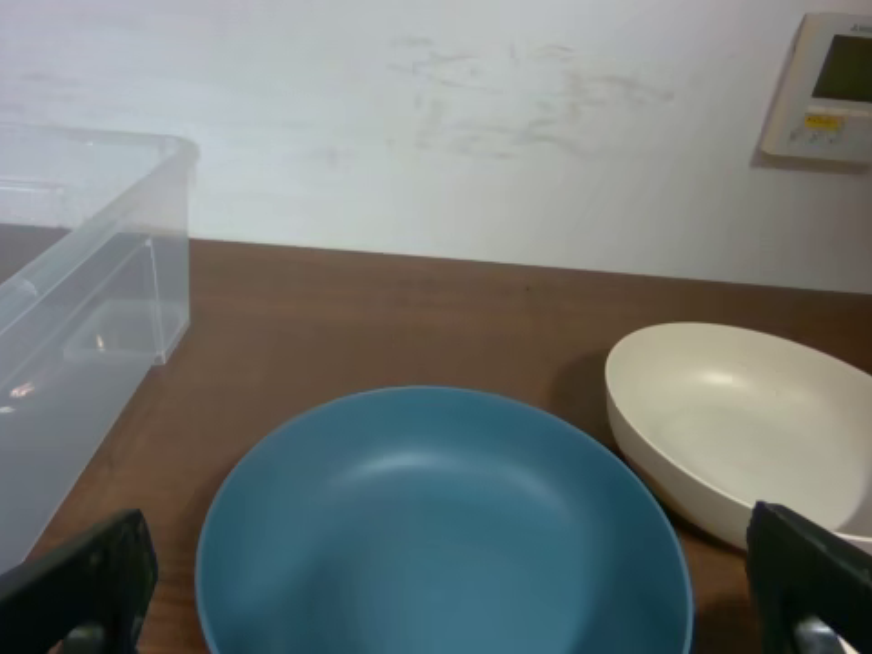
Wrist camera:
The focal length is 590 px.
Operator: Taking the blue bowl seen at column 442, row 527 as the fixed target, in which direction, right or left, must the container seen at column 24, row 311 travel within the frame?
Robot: Right
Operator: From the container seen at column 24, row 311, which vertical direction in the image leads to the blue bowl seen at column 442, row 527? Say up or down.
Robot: Down
